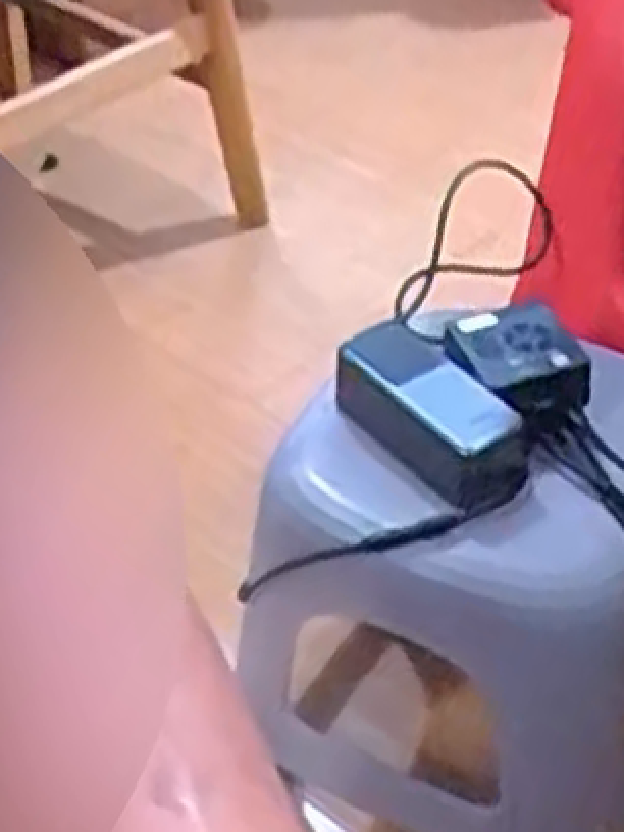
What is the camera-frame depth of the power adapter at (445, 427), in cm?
93.8
